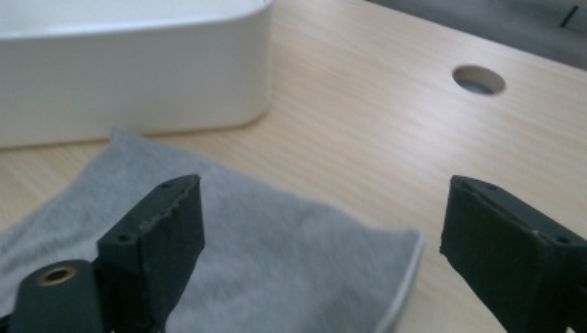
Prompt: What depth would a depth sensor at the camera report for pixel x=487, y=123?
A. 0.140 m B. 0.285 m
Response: B

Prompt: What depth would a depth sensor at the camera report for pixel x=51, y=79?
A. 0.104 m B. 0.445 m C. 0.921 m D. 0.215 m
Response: D

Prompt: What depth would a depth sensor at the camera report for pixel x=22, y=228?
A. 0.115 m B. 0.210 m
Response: B

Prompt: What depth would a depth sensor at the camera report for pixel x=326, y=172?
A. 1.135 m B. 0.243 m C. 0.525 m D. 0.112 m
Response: B

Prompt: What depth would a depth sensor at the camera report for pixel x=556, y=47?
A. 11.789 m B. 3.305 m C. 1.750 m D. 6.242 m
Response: C

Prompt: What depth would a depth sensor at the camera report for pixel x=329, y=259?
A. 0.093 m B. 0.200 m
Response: B

